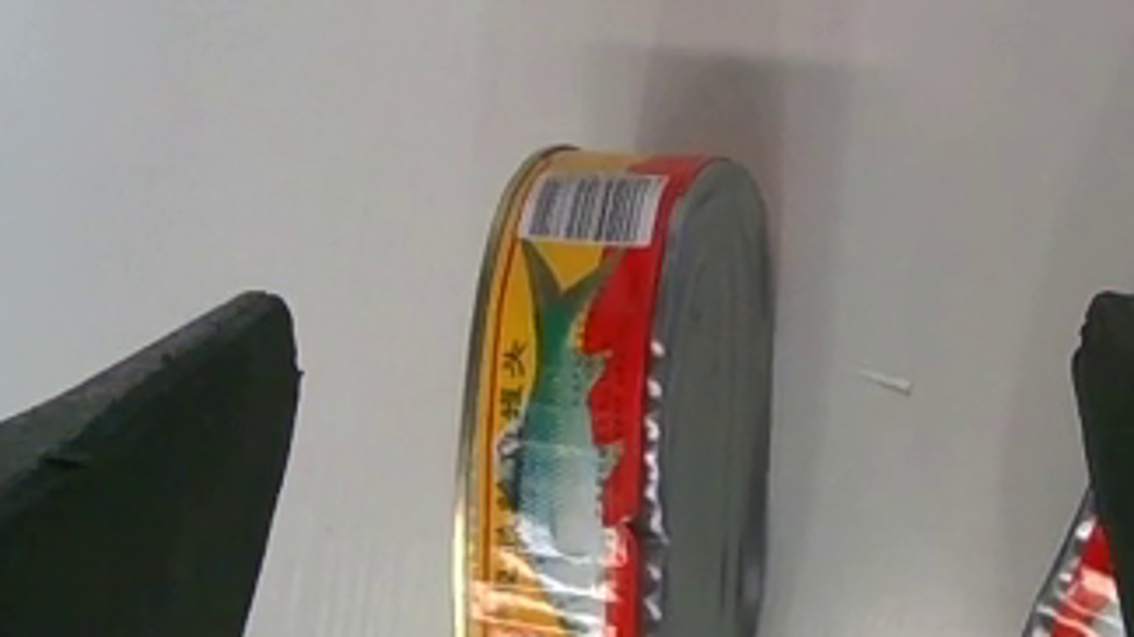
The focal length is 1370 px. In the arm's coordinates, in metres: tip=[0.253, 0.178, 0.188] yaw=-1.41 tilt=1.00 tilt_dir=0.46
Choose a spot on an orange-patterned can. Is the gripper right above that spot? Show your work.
Orange-patterned can: at (624, 320)
Where the gripper would land: (1015, 266)
Error right in the image ≈ -0.065 m
Error up in the image ≈ -0.010 m
Image right, in the arm's axes = (cos(yaw), sin(yaw)) = (cos(-1.41), sin(-1.41)) = (0.160, -0.987)
Image up, in the arm's axes = (-sin(yaw), cos(yaw)) = (0.987, 0.160)
Move = error right · image right + error up · image up = -0.065 · (0.160, -0.987) + (-0.010) · (0.987, 0.160) = (-0.020, 0.063) m
New position = tip + move = (0.253, 0.178) + (-0.020, 0.063) = (0.233, 0.241) m
Distance to move = √((-0.020)² + 0.063²) = 0.066 m
Lined up (within 0.02 m)? 0.066 ≥ 0.02, so no
